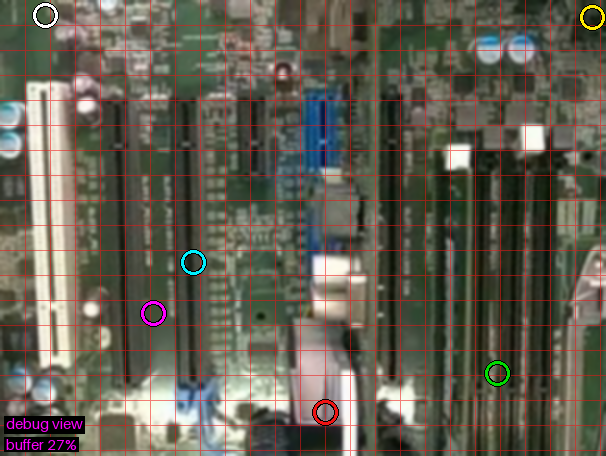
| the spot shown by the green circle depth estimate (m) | 0.256 |
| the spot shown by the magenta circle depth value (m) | 0.252 |
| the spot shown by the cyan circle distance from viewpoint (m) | 0.246 |
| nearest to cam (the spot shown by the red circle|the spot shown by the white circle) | spot shown by the red circle |
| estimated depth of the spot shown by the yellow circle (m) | 0.234 |
